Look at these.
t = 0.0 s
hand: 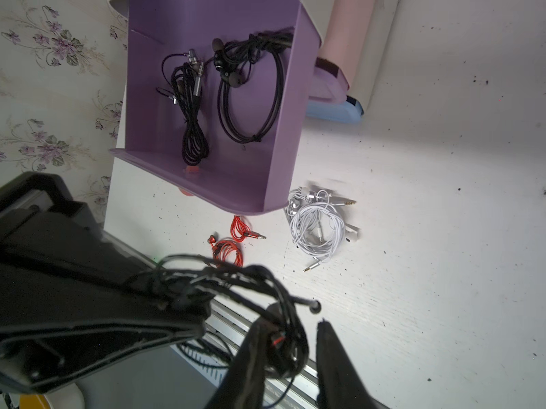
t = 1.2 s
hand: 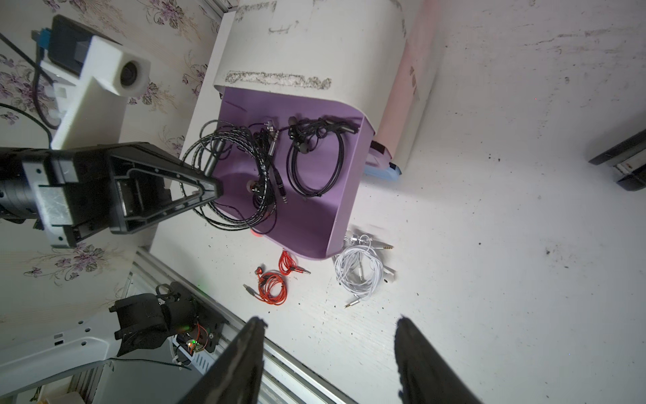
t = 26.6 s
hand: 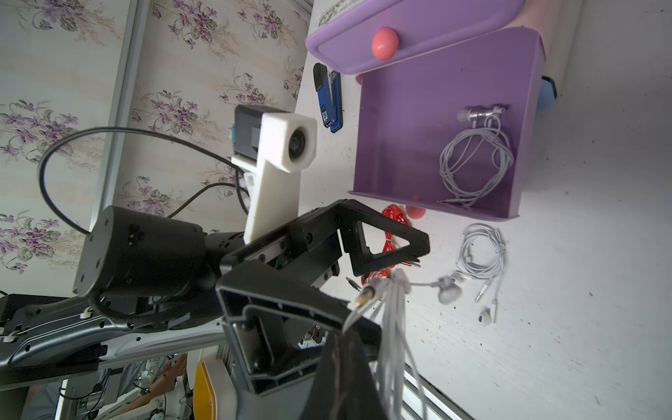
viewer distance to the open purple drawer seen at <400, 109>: 32 cm
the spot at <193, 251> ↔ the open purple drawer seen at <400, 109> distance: 29 cm
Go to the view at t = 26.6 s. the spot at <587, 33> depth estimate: 26 cm
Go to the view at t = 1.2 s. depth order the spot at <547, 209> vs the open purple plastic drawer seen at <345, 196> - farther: the spot at <547, 209>
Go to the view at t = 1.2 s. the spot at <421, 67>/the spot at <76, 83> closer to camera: the spot at <76, 83>
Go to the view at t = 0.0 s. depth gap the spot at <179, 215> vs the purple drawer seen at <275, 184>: 32 cm
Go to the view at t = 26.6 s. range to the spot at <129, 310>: 20 cm
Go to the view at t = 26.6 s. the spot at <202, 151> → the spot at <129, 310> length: 54 cm
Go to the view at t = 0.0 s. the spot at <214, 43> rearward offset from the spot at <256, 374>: 14 cm
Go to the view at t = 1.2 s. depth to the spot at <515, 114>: 31 cm
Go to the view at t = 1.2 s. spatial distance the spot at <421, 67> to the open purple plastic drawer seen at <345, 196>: 19 cm
